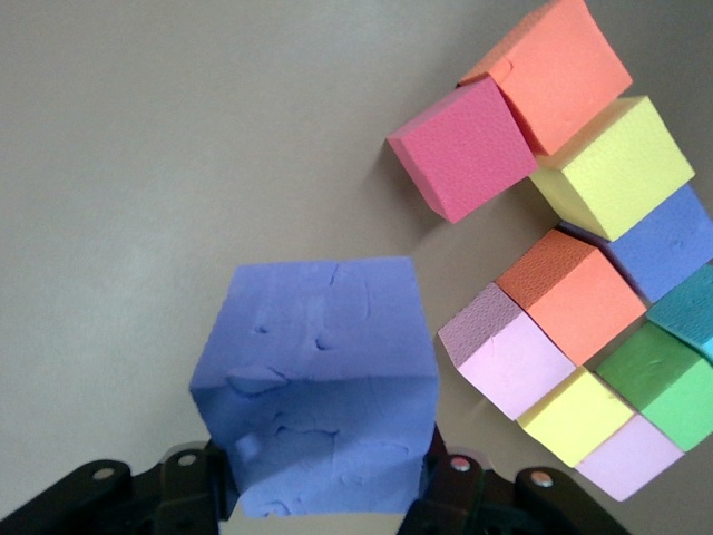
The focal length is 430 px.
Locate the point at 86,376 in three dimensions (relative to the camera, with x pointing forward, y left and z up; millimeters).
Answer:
(335, 214, -81)

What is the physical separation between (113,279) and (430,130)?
245mm

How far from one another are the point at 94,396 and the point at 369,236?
253 mm

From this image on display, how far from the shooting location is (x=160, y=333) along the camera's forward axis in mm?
328

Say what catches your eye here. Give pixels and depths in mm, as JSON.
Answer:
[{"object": "red block", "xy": [461, 144], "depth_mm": 242}, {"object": "pale pink block", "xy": [508, 358], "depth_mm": 290}, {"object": "blue-purple block", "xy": [318, 378], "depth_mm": 107}]

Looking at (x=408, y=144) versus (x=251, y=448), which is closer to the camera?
(x=251, y=448)

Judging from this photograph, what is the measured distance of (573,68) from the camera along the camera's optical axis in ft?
0.755

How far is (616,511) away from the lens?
0.425 meters

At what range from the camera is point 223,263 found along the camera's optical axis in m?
0.314

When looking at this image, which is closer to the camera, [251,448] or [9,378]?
[251,448]

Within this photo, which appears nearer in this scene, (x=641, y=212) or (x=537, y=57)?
(x=537, y=57)

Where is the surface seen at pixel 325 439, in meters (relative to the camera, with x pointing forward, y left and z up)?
(0.118, 0.009, -0.046)

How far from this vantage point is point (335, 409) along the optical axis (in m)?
0.112

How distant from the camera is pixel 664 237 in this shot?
26.6 cm

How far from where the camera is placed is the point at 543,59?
0.228 meters

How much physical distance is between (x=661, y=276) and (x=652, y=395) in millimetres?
98

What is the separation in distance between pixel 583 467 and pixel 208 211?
1.103 ft

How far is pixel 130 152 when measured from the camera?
0.285 metres
